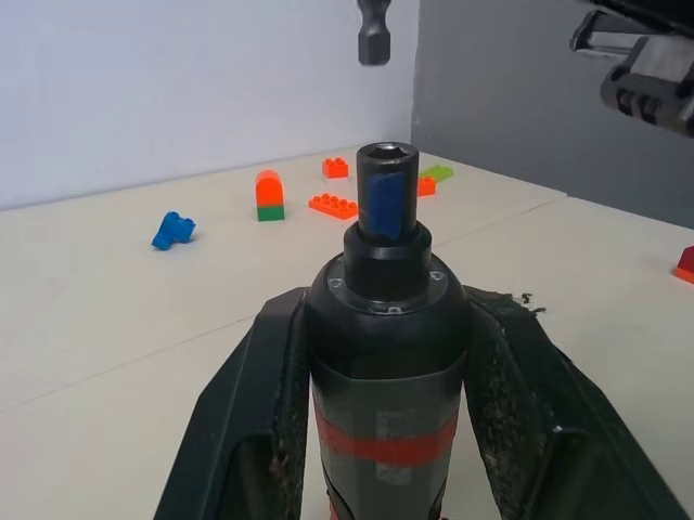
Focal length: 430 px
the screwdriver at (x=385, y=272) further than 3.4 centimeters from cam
yep
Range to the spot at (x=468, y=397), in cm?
It's 8.6 centimeters away.
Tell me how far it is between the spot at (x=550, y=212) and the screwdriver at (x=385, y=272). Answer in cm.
It comes to 54.4 centimeters.
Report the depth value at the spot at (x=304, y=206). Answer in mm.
The camera is 551 millimeters from the spot at (x=304, y=206).
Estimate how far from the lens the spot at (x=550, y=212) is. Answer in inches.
Roughly 21.8 inches.
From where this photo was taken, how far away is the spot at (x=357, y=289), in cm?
Maybe 8.0 centimeters.
